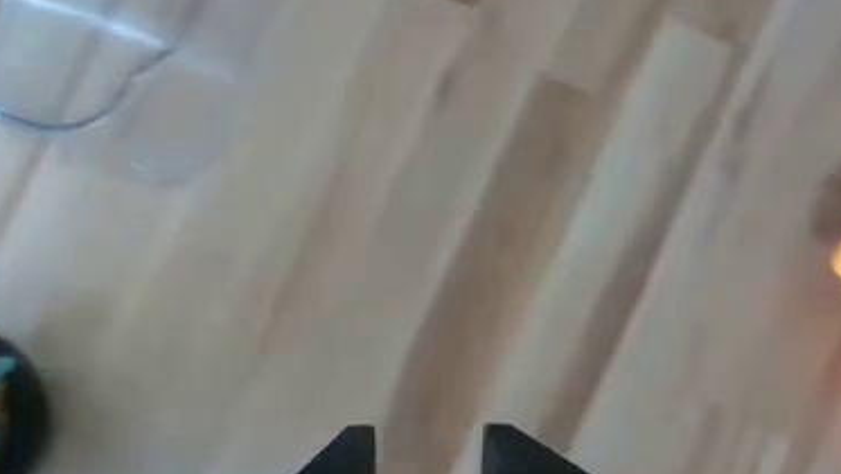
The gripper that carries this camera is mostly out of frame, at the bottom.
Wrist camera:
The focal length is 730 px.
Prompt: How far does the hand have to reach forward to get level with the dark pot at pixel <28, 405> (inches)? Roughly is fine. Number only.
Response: 8

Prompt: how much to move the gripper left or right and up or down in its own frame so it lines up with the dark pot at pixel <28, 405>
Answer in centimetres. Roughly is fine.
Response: left by 17 / down by 9

